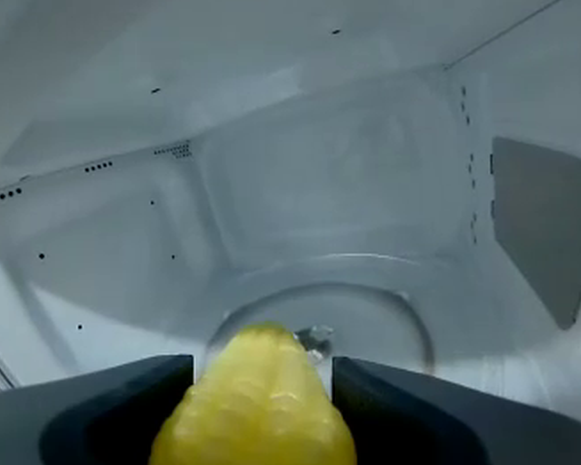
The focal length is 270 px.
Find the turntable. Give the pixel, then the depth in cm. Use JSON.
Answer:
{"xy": [358, 297], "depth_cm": 23.4}

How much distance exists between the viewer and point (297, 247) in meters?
0.307

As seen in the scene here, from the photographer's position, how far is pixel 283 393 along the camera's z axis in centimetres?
8.0

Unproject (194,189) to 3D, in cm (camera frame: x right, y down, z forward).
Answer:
(-11.3, -5.2, 30.3)

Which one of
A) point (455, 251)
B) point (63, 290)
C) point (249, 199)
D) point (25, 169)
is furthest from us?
point (249, 199)

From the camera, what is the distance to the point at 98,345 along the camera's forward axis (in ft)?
0.591

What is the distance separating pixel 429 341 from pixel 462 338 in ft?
0.077

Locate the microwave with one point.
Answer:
(407,52)

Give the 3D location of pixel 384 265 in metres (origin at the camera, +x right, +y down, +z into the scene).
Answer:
(0.093, 0.032, 0.259)

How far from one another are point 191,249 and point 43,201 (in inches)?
6.75

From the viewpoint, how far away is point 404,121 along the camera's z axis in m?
0.226

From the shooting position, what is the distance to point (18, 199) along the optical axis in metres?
0.125

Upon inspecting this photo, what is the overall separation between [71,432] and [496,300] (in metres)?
0.232

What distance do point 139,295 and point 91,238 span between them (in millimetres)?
72

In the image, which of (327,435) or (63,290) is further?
(63,290)

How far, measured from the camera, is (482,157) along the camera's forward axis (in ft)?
0.561

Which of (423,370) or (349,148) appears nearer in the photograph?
(423,370)

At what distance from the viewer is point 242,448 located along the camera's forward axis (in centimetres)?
6.0

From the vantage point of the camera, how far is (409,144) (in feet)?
0.763
